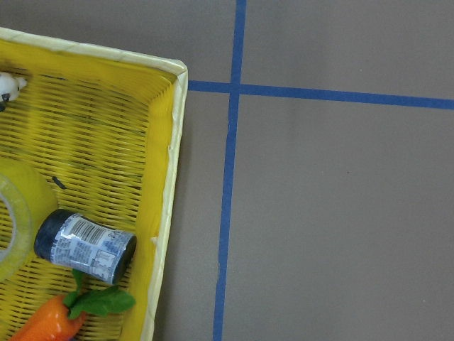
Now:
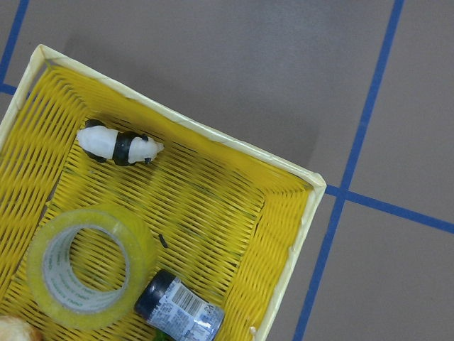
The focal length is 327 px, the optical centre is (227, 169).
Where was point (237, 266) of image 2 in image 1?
[141, 188]
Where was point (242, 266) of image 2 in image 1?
[143, 186]
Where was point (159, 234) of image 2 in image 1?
[52, 176]
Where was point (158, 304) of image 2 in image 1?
[54, 241]
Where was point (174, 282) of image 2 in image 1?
[71, 217]
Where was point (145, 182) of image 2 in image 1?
[22, 127]
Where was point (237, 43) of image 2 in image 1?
out of view
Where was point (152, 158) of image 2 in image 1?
[12, 95]
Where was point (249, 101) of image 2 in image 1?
[111, 11]
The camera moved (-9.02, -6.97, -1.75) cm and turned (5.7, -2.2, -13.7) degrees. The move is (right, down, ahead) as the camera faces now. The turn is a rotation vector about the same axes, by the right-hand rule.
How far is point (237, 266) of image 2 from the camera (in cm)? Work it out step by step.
Match in image 1: (141, 188)
Lens distortion: small
Without the rotation = (141, 188) rotated by (-5.7, 2.2, 13.7) degrees = (148, 201)
Shift in x = 148 - 237 = -89 px
Pixels from centre = 148 - 227 = -79 px
Depth = (focal length · move right - pixels from centre · move ahead) / shift = (327 · (-9.02) - (-79) · (-1.75)) / (-89) = (-2949.54 - 138.25) / (-89) = -3087.79 / (-89) = 34.7 cm
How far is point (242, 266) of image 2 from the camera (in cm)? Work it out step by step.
Match in image 1: (143, 186)
Lens distortion: small
Without the rotation = (143, 186) rotated by (-5.7, 2.2, 13.7) degrees = (150, 199)
Shift in x = 150 - 242 = -92 px
Pixels from centre = 150 - 227 = -77 px
Depth = (focal length · move right - pixels from centre · move ahead) / shift = (327 · (-9.02) - (-77) · (-1.75)) / (-92) = (-2949.54 - 134.75) / (-92) = -3084.29 / (-92) = 33.5 cm
